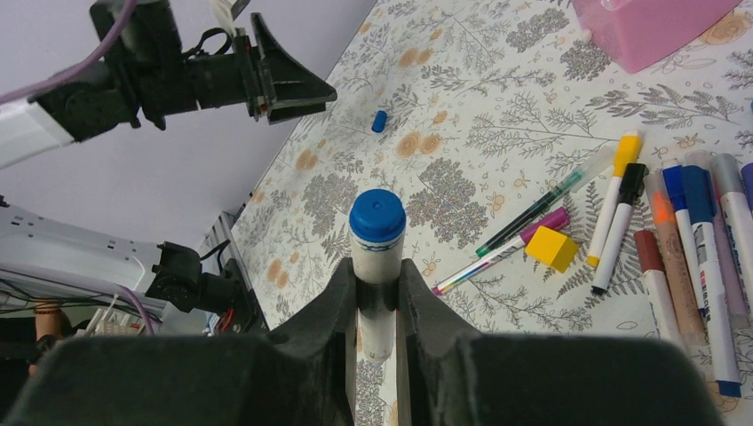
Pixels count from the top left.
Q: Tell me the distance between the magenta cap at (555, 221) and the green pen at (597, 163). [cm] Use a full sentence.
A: The Euclidean distance from the magenta cap at (555, 221) to the green pen at (597, 163) measures 6.0 centimetres.
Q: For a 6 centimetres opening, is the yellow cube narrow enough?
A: Yes
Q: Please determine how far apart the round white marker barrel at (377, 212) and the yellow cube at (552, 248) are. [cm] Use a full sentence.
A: The straight-line distance between the round white marker barrel at (377, 212) and the yellow cube at (552, 248) is 23.6 centimetres.
